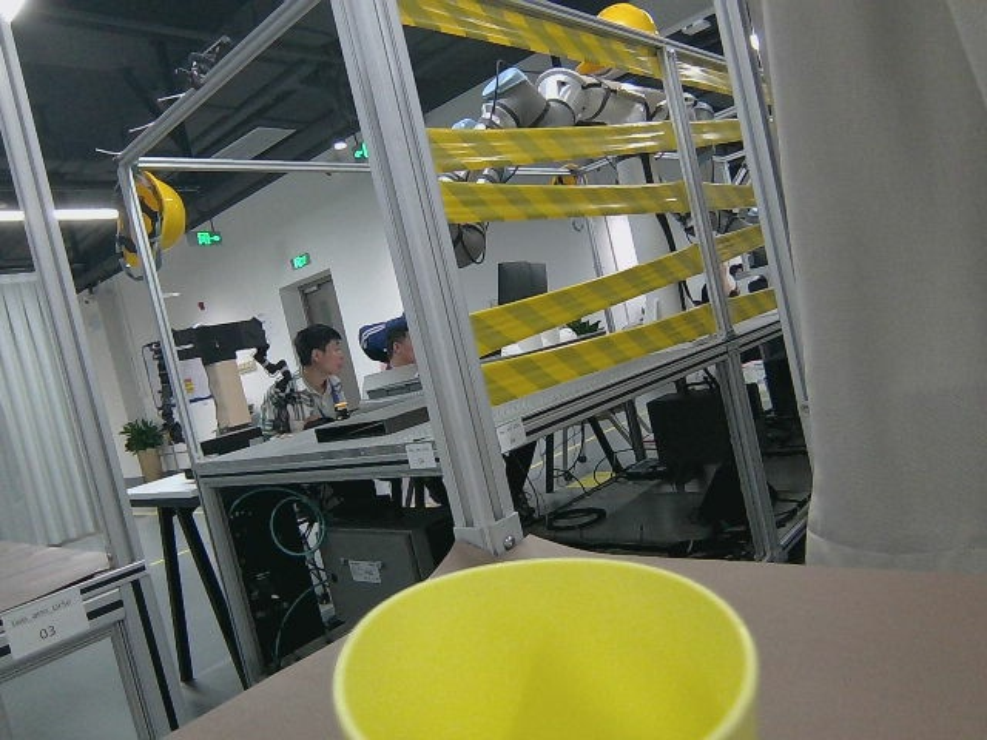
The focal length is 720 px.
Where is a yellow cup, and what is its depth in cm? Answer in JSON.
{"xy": [571, 648], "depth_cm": 16.4}
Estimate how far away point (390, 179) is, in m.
0.464
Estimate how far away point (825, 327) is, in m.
0.861
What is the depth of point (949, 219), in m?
0.807
